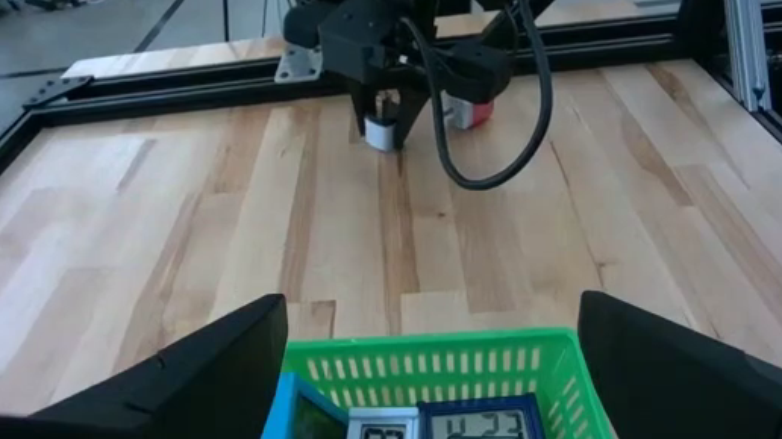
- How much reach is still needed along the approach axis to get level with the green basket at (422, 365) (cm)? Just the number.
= 11.2
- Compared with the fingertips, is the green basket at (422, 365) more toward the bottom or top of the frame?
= Bottom
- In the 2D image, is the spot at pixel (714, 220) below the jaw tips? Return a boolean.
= False
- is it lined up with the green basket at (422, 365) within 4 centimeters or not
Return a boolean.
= False
